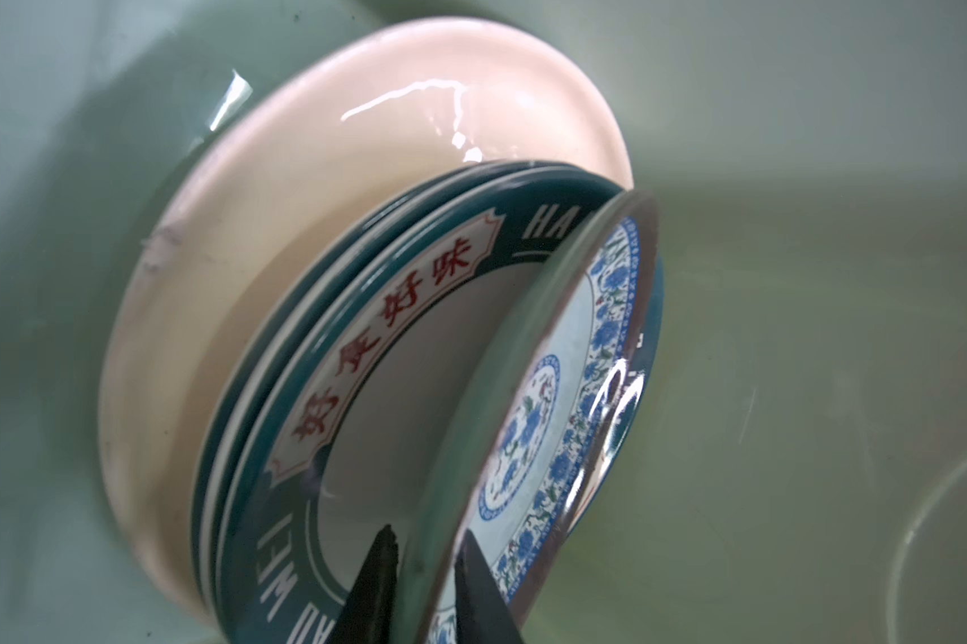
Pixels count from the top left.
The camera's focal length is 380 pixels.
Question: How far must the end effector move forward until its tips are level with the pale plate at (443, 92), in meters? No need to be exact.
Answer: approximately 0.04 meters

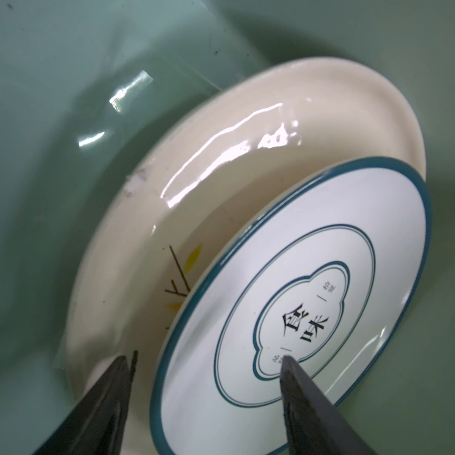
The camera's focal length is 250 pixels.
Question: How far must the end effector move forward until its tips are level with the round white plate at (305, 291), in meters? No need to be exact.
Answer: approximately 0.04 meters

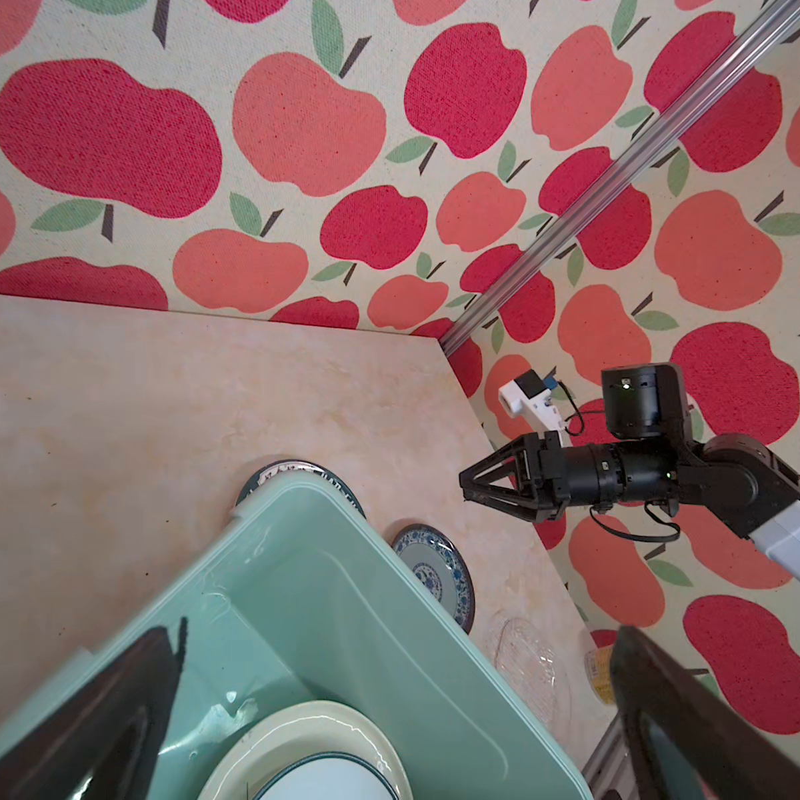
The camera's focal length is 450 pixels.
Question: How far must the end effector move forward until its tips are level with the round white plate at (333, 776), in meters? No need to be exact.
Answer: approximately 0.14 meters

